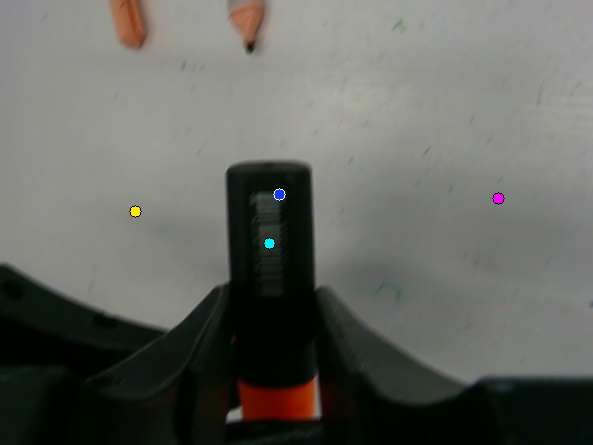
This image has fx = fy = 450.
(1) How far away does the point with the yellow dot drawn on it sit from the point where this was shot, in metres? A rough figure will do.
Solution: 0.37 m
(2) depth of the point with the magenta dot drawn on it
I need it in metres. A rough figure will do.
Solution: 0.23 m
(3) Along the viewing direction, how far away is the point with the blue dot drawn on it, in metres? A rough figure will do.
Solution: 0.13 m
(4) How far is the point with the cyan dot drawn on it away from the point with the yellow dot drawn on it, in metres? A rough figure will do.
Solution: 0.27 m
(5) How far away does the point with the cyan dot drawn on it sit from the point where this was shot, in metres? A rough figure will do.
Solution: 0.13 m
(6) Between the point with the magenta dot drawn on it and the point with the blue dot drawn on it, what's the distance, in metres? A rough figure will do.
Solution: 0.15 m
